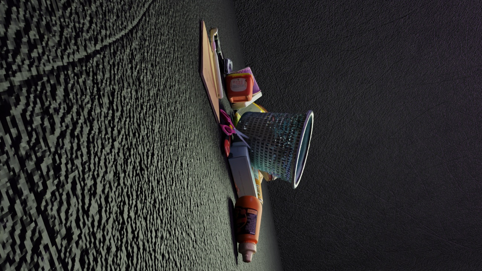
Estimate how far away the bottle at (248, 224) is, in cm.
79.5
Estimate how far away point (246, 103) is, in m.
1.221
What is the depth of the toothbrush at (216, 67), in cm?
84.5
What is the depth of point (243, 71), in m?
1.210
